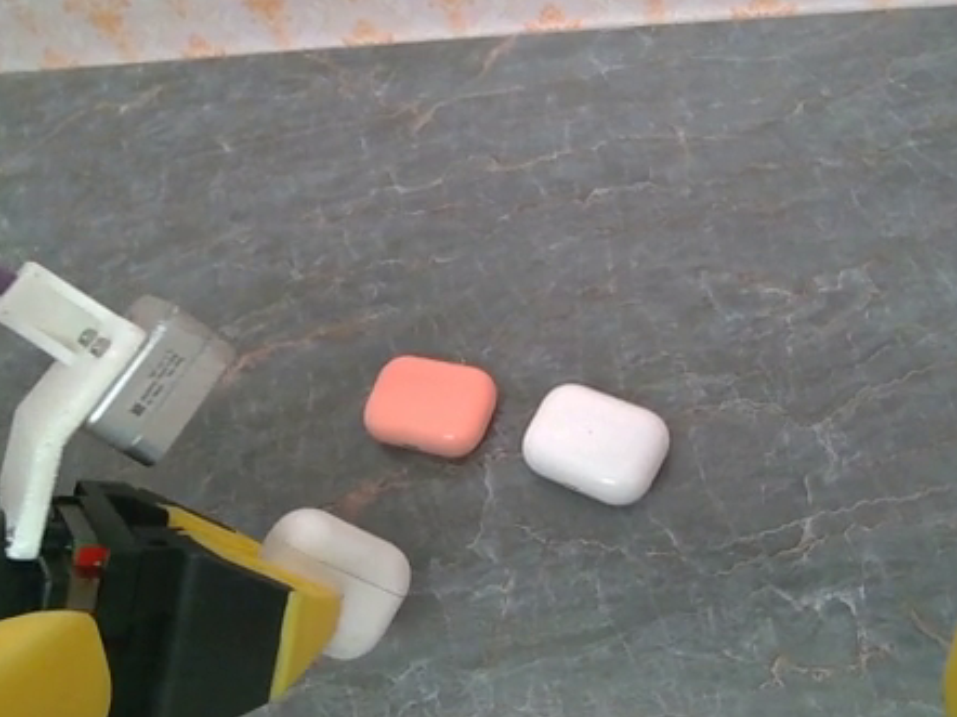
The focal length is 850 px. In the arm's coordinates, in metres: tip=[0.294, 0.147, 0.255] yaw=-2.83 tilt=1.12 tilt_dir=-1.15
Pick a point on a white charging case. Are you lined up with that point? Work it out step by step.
White charging case: at (592, 442)
Spot straight below the gripper: below the picture
Gap right in the picture ≈ -0.019 m
Gap up in the picture ≈ 0.152 m
Picture right, in the arm's axes = (cos(yaw), sin(yaw)) = (cos(-2.83), sin(-2.83)) = (-0.952, -0.307)
Picture up, in the arm's axes = (-sin(yaw), cos(yaw)) = (0.307, -0.952)
Move = gap right × picture right + gap up × picture up = -0.019 × (-0.952, -0.307) + 0.152 × (0.307, -0.952) = (0.065, -0.139) m
Goal = tip + move = (0.294, 0.147) + (0.065, -0.139) = (0.359, 0.008) m
Distance to move = √(0.065² + (-0.139)²) = 0.153 m
Lined up (within 0.02 m)? 0.153 ≥ 0.02, so no
